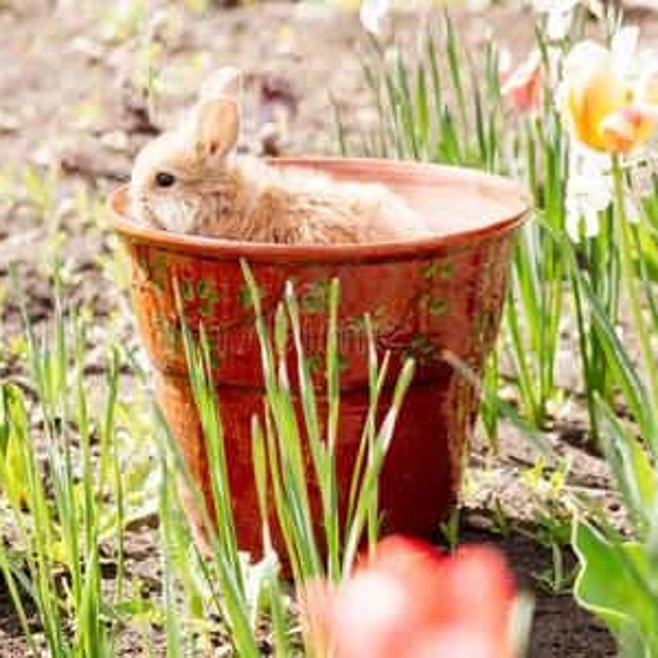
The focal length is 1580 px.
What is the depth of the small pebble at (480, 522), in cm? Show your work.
Endpoints: (465, 518), (494, 525)
Actual span: about 4.7 cm
Span in the image = sqrt((494 - 465)^2 + (525 - 518)^2) = 30 px
Distance = focal length * actual span / span in the image = 1580 * 4.7 / 30 = 247.5 cm
